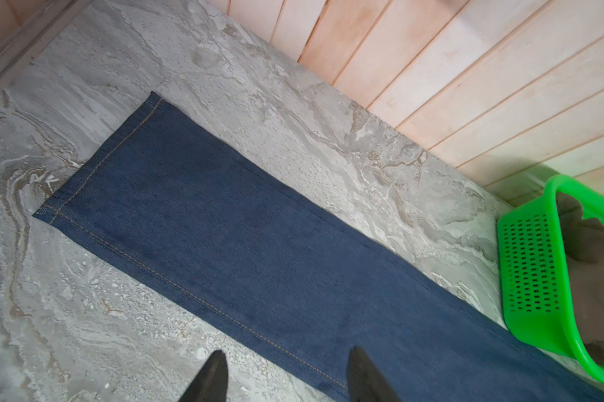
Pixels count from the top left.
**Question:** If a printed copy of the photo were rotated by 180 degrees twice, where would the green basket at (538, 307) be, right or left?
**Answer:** right

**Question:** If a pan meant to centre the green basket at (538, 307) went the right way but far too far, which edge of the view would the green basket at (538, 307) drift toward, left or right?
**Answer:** left

